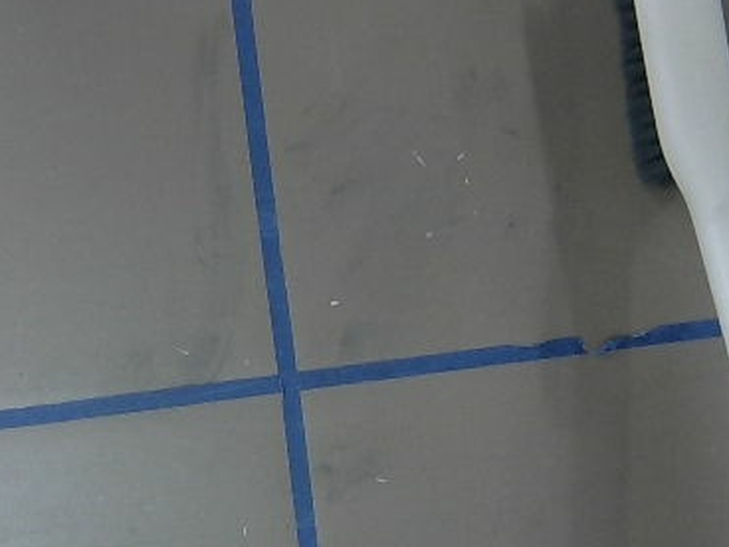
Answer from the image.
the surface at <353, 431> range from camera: 18.7 in
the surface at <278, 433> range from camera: 18.6 in
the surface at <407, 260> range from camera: 18.7 in
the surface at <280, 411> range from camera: 18.6 in
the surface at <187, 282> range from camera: 18.4 in
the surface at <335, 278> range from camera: 18.6 in
